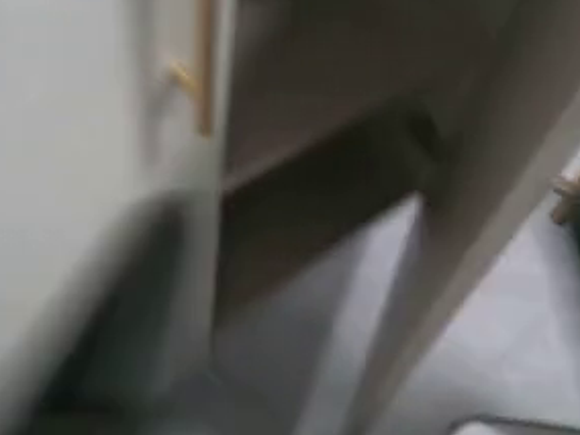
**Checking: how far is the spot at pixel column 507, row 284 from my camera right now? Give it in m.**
1.101

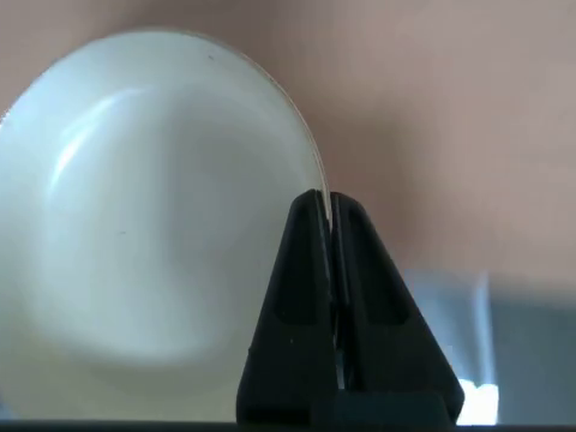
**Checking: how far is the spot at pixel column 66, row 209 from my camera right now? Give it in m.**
0.180

